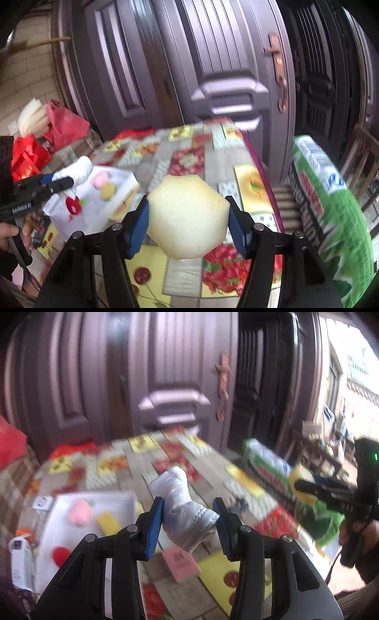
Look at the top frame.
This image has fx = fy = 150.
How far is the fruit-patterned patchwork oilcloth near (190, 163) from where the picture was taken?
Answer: That's 18.8 inches.
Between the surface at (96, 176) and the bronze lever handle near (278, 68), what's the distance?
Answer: Somewhere around 43.7 inches.
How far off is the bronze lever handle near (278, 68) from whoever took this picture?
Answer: It's 25.1 inches away.
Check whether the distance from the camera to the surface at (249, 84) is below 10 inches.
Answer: No
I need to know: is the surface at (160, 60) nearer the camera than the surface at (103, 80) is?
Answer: Yes
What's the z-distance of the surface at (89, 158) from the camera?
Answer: 28.7 inches.
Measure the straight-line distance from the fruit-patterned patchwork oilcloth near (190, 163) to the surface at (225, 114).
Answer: 23.1 inches
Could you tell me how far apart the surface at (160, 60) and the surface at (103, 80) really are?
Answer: Looks like 21.8 inches.
